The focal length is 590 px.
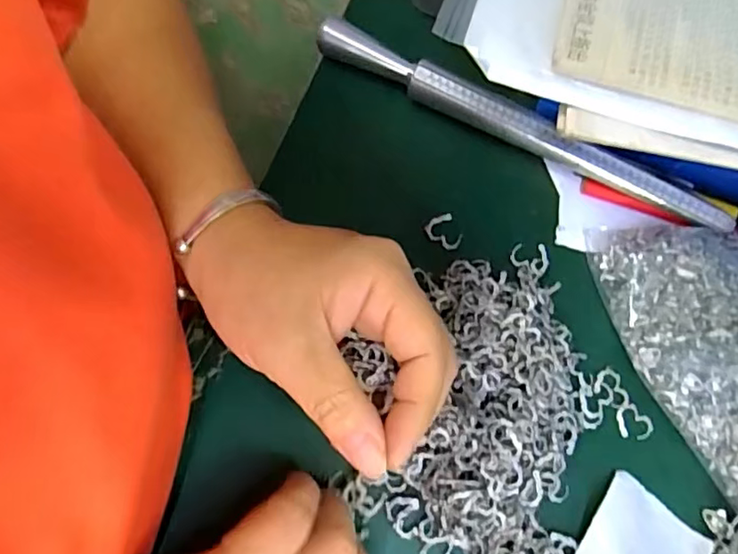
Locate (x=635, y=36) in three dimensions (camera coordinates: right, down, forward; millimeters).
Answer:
(106, -95, 224)

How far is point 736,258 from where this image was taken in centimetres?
28.0

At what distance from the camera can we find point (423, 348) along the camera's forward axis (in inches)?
8.09

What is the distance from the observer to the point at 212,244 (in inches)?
8.70

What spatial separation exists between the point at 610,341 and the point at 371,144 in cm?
17.1

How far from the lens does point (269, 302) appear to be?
0.20 meters

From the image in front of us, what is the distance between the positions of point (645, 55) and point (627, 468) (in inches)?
7.48

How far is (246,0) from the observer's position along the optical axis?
121.0 centimetres

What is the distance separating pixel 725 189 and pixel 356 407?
23.1cm

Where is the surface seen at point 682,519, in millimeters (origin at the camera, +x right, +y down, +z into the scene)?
(149, 115, 274)

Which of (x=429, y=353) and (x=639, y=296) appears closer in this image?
(x=429, y=353)

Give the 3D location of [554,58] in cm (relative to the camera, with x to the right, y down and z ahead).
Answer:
(7.3, -8.6, 22.4)

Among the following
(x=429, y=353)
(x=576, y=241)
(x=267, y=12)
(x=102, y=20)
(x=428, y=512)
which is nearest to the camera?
(x=429, y=353)

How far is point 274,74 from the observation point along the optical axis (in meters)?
1.25

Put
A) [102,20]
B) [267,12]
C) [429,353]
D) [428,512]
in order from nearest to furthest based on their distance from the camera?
[429,353]
[102,20]
[428,512]
[267,12]

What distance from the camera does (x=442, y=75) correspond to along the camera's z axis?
308 mm

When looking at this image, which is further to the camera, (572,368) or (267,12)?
(267,12)

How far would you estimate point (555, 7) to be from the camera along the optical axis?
22.9cm

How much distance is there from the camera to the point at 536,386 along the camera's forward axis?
273mm

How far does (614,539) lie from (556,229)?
0.15 meters

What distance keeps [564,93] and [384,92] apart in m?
0.13

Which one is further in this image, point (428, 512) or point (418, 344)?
point (428, 512)

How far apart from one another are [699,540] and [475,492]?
112mm
